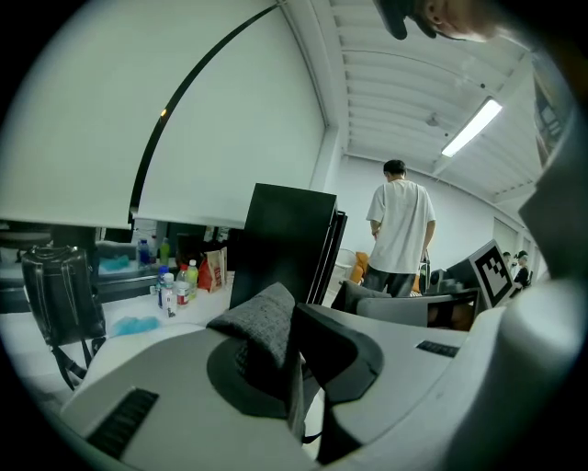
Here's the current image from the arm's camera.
From this vantage point, how far off is the surface at (243, 286)?
=> Estimated at 58.0 centimeters.
depth check: the surface at (345, 189) beyond the surface at (401, 169)? Answer yes or no.
=> Yes
dist the surface at (345, 189) to the surface at (323, 245)?
=> Looks like 262.0 centimeters.
How far off is the surface at (360, 273) from whoever took this picture?
=> The surface at (360, 273) sits about 212.9 centimeters away.
